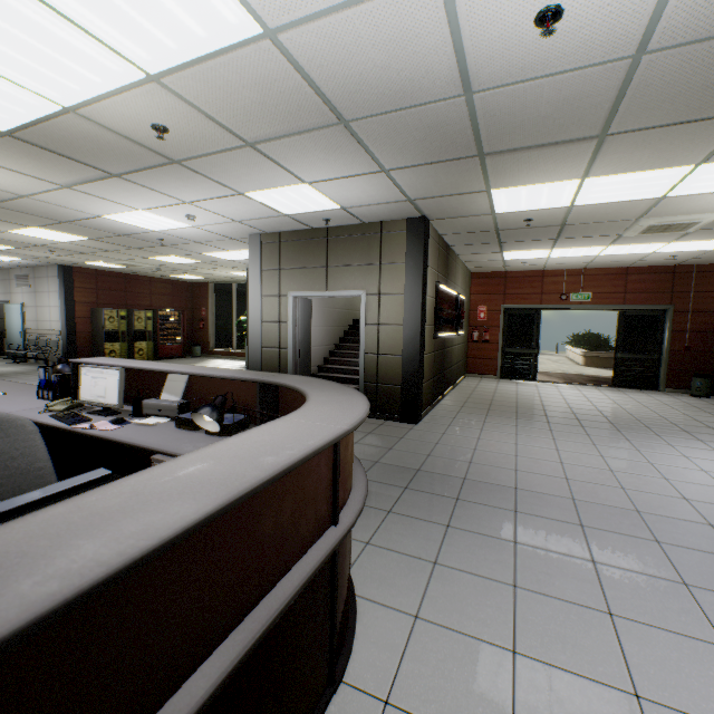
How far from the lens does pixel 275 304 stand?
6809mm

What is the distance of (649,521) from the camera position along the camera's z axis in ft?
9.96

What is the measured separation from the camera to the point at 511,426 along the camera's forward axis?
229 inches

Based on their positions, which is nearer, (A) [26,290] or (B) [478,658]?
(B) [478,658]

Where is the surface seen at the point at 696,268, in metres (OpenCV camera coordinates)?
(8.56, -2.23, 8.99)

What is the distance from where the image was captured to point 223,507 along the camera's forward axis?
812 mm

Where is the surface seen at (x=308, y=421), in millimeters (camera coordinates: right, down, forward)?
(-205, 272, 1512)

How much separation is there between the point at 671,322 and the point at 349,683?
11.4 metres

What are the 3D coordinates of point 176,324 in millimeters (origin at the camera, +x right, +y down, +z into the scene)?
(-7393, -1350, 14648)

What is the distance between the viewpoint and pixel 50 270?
11.8 meters

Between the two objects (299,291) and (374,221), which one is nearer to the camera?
(374,221)

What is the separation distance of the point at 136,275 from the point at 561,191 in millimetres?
14429

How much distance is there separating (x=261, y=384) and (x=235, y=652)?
182 centimetres

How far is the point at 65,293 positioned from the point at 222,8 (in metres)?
13.0

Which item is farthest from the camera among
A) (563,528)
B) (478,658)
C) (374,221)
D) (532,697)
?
(374,221)

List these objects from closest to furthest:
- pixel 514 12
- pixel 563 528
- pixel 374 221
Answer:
pixel 514 12, pixel 563 528, pixel 374 221

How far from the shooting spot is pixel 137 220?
6.10m

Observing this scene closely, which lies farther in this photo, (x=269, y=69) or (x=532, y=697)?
(x=269, y=69)

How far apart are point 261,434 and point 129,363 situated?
2.70 m

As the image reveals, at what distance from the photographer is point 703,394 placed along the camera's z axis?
866 centimetres

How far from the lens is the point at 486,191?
4.47 meters

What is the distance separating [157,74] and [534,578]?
4.23 m

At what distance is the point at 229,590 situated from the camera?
37.4 inches
